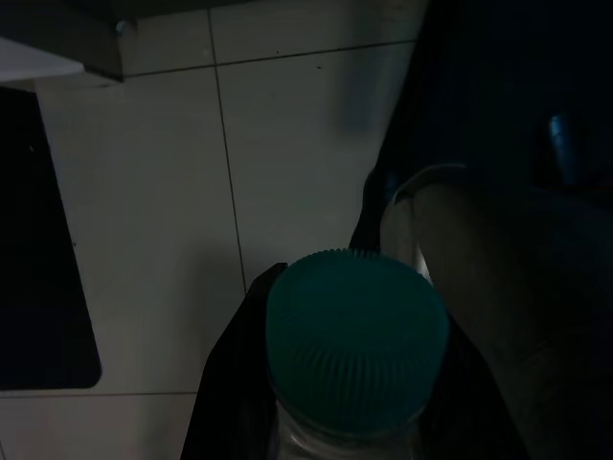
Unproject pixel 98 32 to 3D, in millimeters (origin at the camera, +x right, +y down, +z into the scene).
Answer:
(-313, -285, 557)

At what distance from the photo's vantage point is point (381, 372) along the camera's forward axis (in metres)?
0.060

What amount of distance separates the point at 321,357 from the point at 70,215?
0.762m

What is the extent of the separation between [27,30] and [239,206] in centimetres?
35.3

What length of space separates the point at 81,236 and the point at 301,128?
1.454 feet

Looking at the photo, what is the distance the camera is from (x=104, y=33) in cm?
57.3

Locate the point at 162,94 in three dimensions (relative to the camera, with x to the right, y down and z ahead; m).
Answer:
(-0.243, -0.215, 0.619)

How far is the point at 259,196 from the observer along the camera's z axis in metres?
0.651

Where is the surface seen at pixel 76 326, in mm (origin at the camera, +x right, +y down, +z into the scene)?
(-464, 191, 748)

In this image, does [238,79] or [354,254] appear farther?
[238,79]

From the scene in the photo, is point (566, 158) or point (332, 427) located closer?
point (332, 427)

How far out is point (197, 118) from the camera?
0.625 metres

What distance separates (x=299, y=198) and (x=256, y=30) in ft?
0.874

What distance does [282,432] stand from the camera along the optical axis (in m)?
0.069

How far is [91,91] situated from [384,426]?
28.48 inches

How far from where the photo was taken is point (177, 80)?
61.3cm

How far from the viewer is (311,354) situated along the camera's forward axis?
62 mm

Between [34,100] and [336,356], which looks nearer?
[336,356]

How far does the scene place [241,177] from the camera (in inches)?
25.39

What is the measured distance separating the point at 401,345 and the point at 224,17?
2.094ft

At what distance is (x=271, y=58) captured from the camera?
0.594 m
